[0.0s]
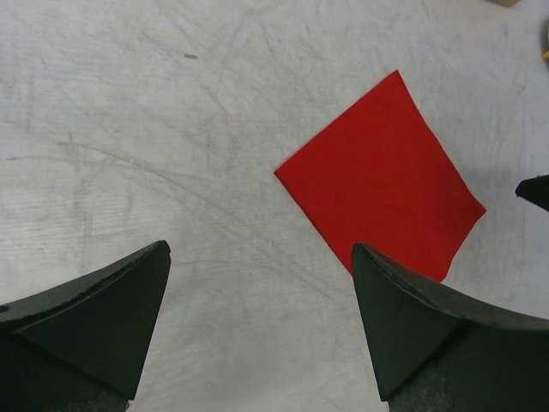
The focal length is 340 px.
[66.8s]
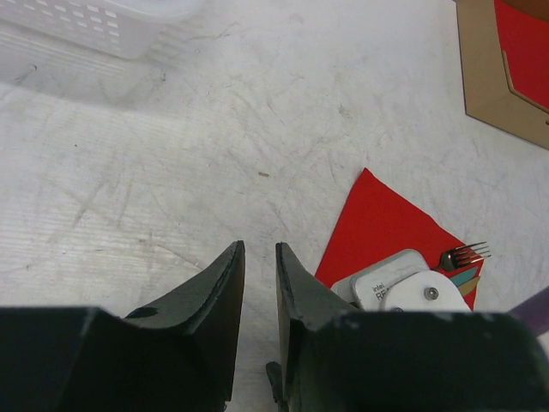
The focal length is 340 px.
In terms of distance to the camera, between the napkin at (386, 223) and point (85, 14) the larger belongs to the napkin at (386, 223).
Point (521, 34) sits twenty inches from the camera.
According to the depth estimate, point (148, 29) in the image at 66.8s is nine inches from the camera.
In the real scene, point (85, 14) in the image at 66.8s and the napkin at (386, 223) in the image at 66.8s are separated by thirteen inches, point to point.
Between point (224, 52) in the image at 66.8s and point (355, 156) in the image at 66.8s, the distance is seven inches.
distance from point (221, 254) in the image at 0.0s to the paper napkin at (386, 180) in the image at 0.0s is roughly eight inches
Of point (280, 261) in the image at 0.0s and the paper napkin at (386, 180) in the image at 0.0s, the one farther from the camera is the paper napkin at (386, 180) in the image at 0.0s.
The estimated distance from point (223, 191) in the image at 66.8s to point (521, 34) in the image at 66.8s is twenty-one inches.
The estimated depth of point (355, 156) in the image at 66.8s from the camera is fourteen inches.
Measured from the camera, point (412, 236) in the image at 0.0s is fourteen inches away.
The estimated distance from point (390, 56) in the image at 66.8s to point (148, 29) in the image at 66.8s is twelve inches.
